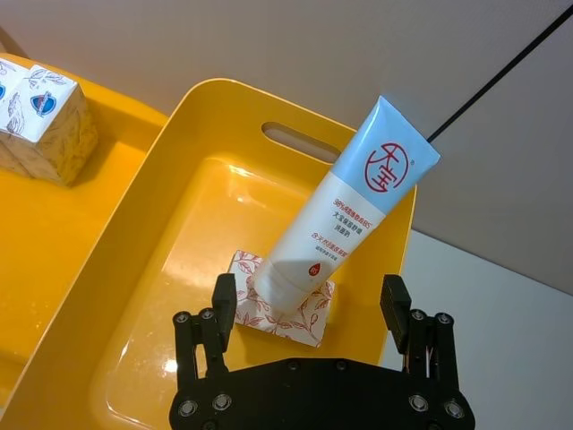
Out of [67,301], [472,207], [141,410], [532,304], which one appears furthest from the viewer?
[532,304]

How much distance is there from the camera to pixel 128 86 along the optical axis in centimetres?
35.0

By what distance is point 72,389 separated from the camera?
10.36 inches

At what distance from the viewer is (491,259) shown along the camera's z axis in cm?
41.5

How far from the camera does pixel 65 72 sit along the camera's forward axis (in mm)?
333

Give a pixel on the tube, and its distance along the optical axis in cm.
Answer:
(349, 225), 23.1 cm

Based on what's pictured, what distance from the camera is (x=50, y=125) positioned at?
0.262 metres

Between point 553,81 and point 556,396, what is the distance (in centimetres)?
37.8

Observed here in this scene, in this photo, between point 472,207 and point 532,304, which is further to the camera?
point 532,304

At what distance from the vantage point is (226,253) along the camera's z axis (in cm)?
35.9

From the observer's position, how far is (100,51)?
31.5 cm

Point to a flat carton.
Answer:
(282, 309)

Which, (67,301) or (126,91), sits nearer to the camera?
(67,301)

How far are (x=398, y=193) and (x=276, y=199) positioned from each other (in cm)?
18.8

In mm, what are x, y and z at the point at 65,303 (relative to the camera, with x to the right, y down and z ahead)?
(-137, 54, 215)

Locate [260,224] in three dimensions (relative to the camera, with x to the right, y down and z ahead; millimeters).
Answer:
(-29, 10, 378)

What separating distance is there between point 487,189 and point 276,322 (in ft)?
0.718

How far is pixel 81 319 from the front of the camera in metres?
0.242

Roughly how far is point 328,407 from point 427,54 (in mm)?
200
